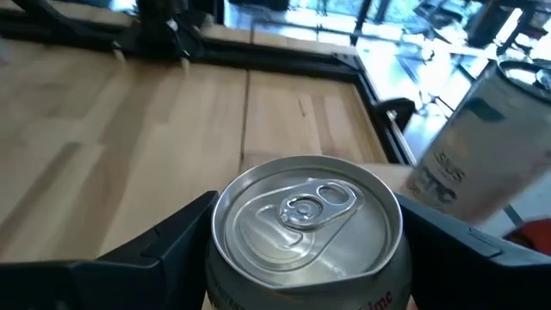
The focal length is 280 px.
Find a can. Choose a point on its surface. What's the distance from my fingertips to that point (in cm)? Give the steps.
Where the fingertips would meet: at (308, 203), depth ~ 10.9 cm
Can: at (308, 250), depth ~ 7.5 cm
Forward = object depth - fingertip depth = 7.5 - 10.9 = -3.4 cm
Right of the fingertips ~ -0.3 cm
Down from the fingertips ~ 0.7 cm
Distance = sqrt(forward**2 + right**2 + down**2) = sqrt((-3.4)**2 + (-0.3)**2 + 0.7**2) = 3.5 cm
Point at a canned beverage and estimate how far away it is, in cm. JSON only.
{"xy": [486, 158], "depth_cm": 15.2}
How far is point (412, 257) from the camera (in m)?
0.08
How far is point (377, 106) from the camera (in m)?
0.45
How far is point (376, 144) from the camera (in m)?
0.41
